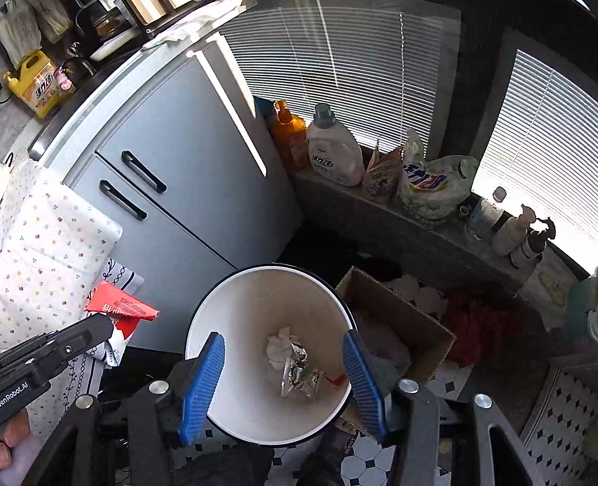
what's the real distance the white tissue wad at (x=280, y=345) to the white round bin at (x=202, y=316)
Answer in cm.

around 21.2 centimetres

Need depth of the white tissue wad at (x=280, y=345) from the camera. Answer in cm.

around 51.3 centimetres

Does the crumpled silver foil wrapper at (x=297, y=375) sit beyond the 20 centimetres mark from the camera? Reply YES or NO.

YES

Is the open cardboard box at (x=395, y=321) less than 32 centimetres away from where the picture was taken? Reply YES or NO.

NO

Measure how far the open cardboard box at (x=395, y=321) and the crumpled silver foil wrapper at (x=297, y=375) are from each other. Answer in cm.

around 31.9 centimetres

Report the depth value at pixel (x=334, y=283). Answer in cm.

around 101.2 centimetres

Depth-wise, pixel (x=283, y=478) or the white round bin at (x=202, y=316): which comes first?

the white round bin at (x=202, y=316)

Please identify which of pixel (x=98, y=440) and pixel (x=487, y=214) is nearest the camera.

pixel (x=98, y=440)

